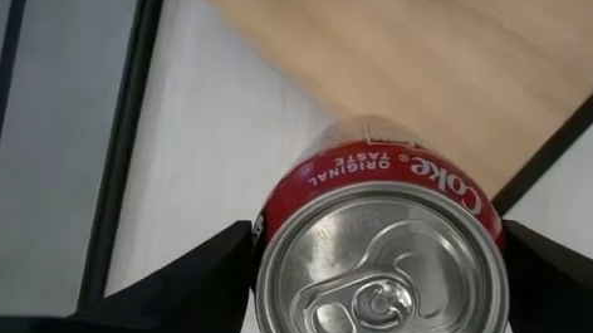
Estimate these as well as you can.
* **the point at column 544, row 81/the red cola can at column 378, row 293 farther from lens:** the point at column 544, row 81
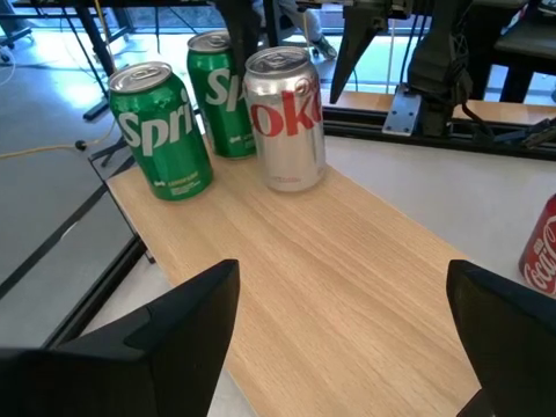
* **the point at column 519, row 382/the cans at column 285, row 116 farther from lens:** the cans at column 285, row 116
